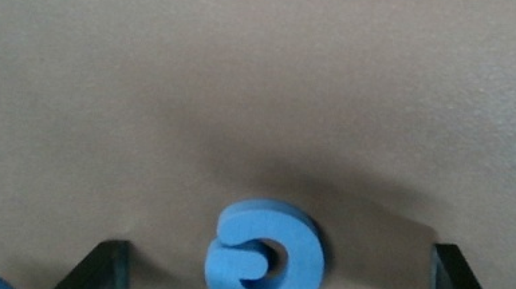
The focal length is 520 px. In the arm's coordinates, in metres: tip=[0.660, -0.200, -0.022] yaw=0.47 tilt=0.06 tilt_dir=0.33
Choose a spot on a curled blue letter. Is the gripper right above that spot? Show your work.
Curled blue letter: at (243, 286)
Where the gripper would land: (278, 267)
Error right in the image ≈ -0.009 m
Error up in the image ≈ 0.006 m, ignoring height (the point only appears below the landing spot because of the viewpoint)
Image right, in the arm's axes = (cos(yaw), sin(yaw)) = (cos(0.47), sin(0.47)) = (0.892, 0.453)
Image up, in the arm's axes = (-sin(yaw), cos(yaw)) = (-0.453, 0.892)
Move = error right · image right + error up · image up = -0.009 · (0.892, 0.453) + 0.006 · (-0.453, 0.892) = (-0.011, 0.001) m
Target = tip + move = (0.660, -0.200) + (-0.011, 0.001) = (0.649, -0.199) m
Length of the move = √((-0.011)² + 0.001²) = 0.011 m
Lined up (within 0.02 m)? 0.011 < 0.02, so yes
